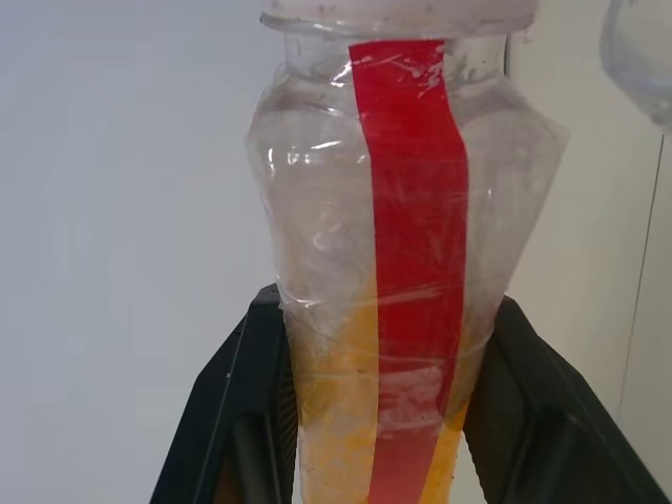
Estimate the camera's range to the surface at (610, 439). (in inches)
2.4 inches

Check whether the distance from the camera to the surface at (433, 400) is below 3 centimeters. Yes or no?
No

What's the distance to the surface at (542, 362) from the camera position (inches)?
2.5 inches

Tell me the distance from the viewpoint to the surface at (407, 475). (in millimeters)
76 millimeters

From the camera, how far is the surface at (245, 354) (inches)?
2.6 inches

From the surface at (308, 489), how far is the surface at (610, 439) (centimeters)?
5.6 centimeters

